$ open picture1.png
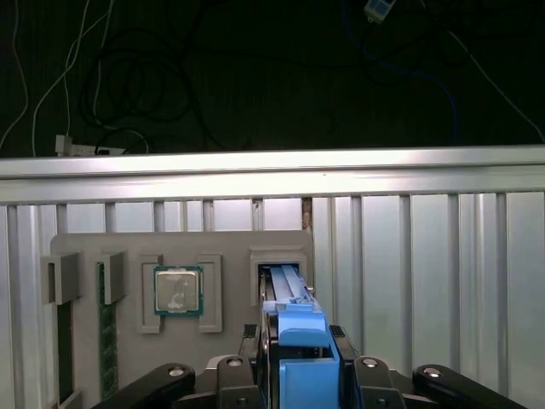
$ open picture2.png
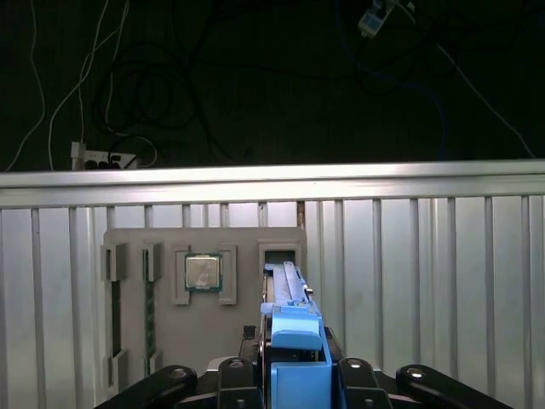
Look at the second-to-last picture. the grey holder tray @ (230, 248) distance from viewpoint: 0.26 metres
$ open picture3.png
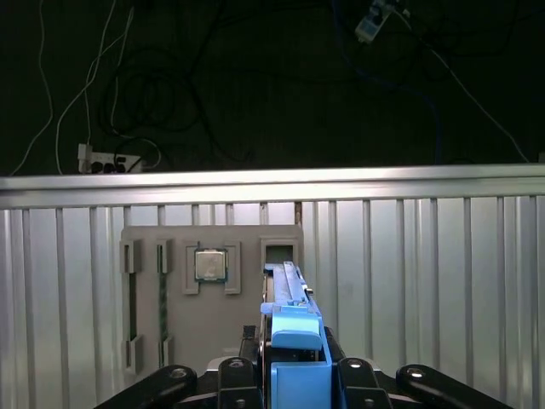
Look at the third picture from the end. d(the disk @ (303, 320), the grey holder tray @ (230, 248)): 0.15 metres
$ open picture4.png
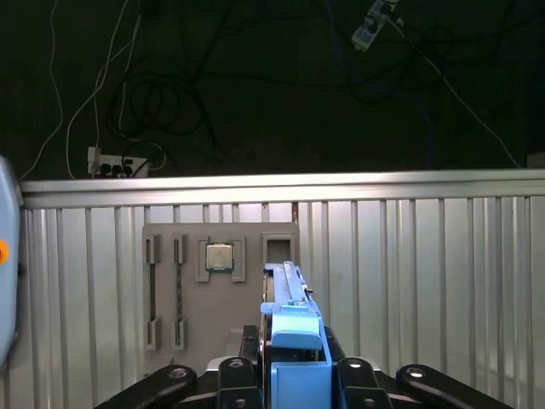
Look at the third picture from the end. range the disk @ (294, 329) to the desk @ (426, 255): 0.28 metres
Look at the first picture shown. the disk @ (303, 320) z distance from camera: 0.12 metres
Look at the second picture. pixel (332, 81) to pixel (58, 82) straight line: 0.97 metres
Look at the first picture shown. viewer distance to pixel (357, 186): 0.27 metres
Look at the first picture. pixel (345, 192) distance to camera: 0.27 metres
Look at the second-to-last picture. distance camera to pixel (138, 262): 0.37 metres
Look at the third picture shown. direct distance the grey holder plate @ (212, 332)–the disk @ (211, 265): 0.08 metres
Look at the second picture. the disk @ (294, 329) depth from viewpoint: 0.12 metres
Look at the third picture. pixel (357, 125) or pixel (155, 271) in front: pixel (155, 271)
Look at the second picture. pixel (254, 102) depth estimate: 1.19 metres
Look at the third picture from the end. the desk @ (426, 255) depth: 0.35 metres
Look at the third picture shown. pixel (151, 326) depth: 0.38 metres
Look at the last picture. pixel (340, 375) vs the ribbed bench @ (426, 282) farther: the ribbed bench @ (426, 282)
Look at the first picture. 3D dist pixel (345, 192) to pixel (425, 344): 0.14 metres
